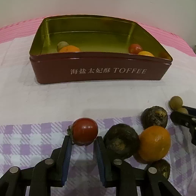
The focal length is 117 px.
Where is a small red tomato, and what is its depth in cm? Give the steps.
Location: (84, 130)
Opposite edges: (71, 137), (97, 124)
Apparent span = √((97 - 71)² + (137 - 124)²) = 29 px
True span ≈ 2.9 cm
Distance from the camera = focal length · true span / apparent span = 117 · 2.9 / 29 = 11.7 cm
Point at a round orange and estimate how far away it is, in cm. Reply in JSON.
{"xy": [154, 143], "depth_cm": 9.7}
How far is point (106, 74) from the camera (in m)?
0.17
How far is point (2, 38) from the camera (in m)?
0.25
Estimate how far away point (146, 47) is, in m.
0.22
